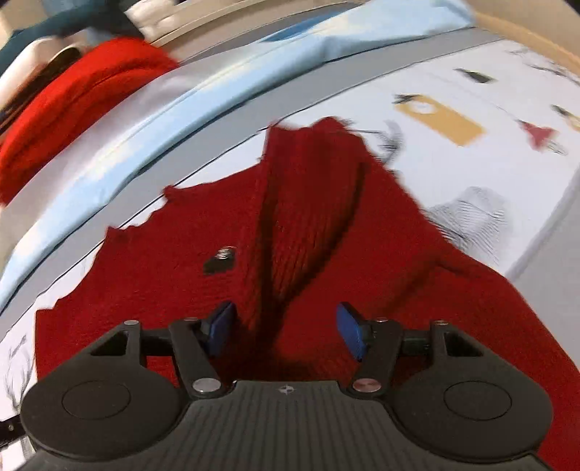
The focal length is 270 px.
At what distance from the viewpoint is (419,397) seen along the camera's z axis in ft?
0.162

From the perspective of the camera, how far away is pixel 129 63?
435 millimetres

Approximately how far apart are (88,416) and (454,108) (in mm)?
451

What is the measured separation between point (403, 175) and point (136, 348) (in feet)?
0.907

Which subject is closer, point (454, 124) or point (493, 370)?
point (493, 370)

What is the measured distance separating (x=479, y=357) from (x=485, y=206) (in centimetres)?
21.9

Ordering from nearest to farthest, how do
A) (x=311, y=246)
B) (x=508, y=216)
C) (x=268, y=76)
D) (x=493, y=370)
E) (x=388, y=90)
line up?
(x=493, y=370), (x=311, y=246), (x=508, y=216), (x=388, y=90), (x=268, y=76)

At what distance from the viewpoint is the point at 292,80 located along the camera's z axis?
1.515 ft

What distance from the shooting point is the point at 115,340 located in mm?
74

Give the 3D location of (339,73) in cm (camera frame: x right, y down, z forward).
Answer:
(9.7, -32.2, 43.5)

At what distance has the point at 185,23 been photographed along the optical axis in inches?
30.26

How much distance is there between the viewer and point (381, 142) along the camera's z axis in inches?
11.83

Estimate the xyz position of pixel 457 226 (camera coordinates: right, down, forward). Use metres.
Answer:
(0.154, -0.015, 0.214)

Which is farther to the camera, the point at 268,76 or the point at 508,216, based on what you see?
the point at 268,76

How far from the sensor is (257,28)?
0.846 m

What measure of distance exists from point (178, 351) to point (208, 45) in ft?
3.721

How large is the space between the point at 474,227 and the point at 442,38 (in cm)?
61.2

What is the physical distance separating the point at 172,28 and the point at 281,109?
848mm

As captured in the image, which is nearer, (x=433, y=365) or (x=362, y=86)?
(x=433, y=365)

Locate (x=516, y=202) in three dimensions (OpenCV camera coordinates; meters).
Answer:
(0.234, -0.041, 0.203)

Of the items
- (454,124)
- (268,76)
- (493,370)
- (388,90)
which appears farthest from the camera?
(268,76)

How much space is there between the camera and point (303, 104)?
39.8 centimetres

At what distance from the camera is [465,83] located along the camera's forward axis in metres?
0.334
